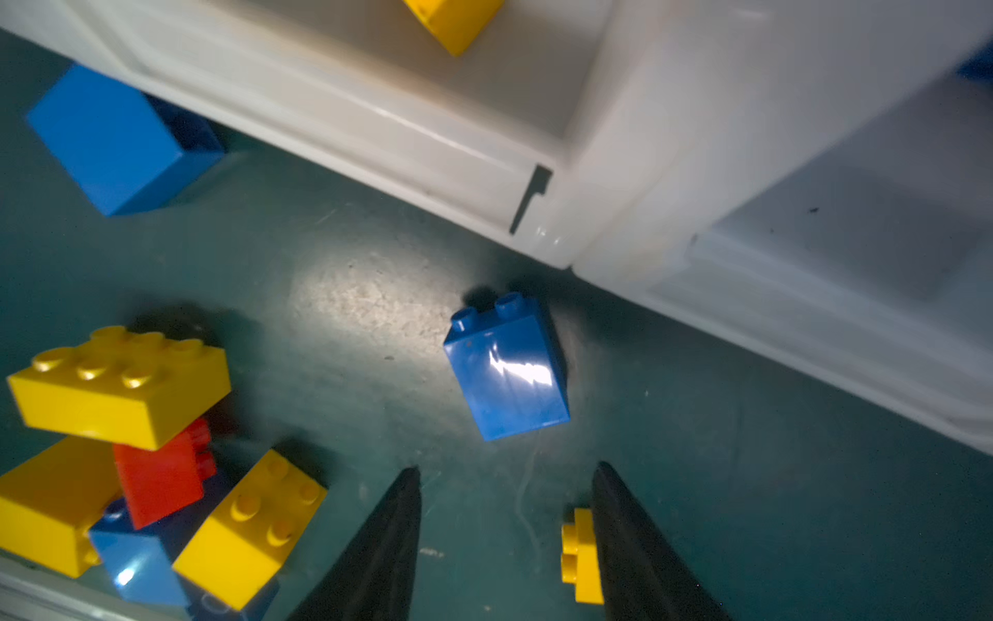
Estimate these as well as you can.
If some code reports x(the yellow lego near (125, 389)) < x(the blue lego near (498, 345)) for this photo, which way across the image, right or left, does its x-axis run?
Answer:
right
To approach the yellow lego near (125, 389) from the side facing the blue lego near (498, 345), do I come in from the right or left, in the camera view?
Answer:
right
